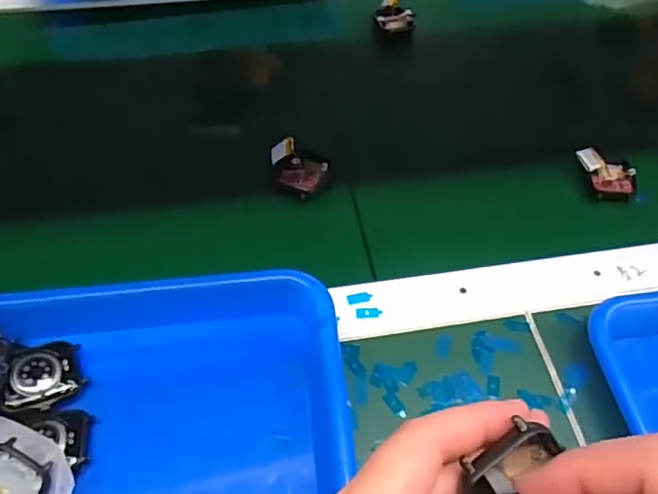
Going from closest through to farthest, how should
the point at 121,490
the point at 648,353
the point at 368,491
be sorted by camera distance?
the point at 368,491, the point at 121,490, the point at 648,353

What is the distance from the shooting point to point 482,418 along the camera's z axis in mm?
189

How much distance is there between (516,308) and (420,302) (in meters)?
0.064

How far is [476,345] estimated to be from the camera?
1.180 ft

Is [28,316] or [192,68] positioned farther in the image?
[192,68]

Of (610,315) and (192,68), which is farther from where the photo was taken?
(192,68)

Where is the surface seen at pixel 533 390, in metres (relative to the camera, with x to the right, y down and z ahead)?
(0.125, 0.087, 0.342)

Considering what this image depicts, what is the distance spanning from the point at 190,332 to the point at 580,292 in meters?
0.259

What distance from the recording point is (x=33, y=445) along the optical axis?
300 mm

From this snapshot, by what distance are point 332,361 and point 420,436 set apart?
146mm

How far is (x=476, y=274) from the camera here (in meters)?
0.393

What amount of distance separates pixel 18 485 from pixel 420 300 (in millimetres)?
247

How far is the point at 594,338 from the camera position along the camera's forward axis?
1.101 ft

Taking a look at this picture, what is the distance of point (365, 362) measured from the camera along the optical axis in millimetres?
353

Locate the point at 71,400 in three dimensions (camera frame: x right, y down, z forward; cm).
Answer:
(-14.6, 8.7, 32.9)

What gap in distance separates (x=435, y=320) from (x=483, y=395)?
0.057 m

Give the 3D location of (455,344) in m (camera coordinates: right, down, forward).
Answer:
(0.081, 0.062, 0.359)

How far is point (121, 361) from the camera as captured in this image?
13.66 inches

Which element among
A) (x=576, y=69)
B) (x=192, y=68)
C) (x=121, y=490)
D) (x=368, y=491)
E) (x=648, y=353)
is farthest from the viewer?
(x=576, y=69)

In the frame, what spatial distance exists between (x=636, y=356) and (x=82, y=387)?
33.6 cm

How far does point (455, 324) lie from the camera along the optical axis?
1.207 ft

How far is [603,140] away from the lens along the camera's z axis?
1367 mm

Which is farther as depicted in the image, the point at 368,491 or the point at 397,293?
the point at 397,293
